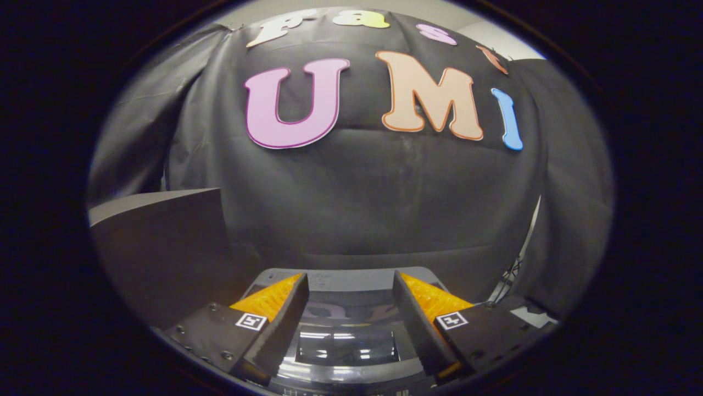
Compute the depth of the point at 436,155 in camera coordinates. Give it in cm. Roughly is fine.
40 cm

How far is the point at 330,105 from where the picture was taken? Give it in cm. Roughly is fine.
36 cm

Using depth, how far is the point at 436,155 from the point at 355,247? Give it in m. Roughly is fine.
0.35 m

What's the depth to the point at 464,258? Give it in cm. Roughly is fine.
49 cm

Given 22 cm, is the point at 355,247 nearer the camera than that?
no

